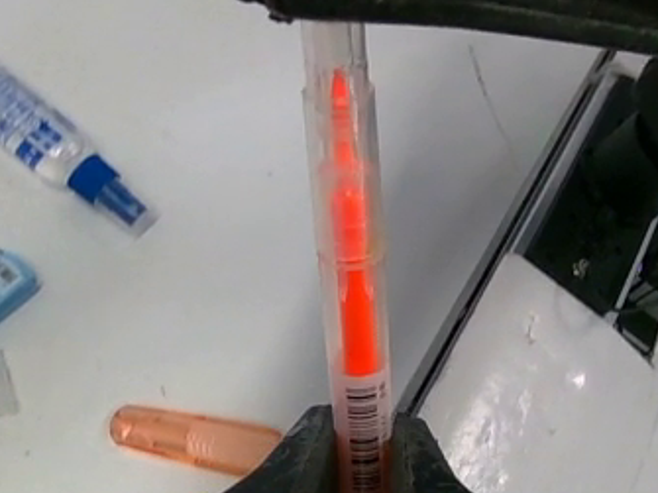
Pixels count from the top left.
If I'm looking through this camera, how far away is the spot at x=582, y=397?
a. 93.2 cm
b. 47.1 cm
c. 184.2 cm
b

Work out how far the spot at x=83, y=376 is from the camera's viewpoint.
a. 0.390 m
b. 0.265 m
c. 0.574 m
a

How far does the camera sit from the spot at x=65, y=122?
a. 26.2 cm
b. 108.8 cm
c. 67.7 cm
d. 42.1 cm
d

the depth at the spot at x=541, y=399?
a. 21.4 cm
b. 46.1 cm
b

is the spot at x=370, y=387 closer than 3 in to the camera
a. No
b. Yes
a

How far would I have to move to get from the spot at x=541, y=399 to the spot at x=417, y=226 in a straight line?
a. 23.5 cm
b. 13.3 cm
b

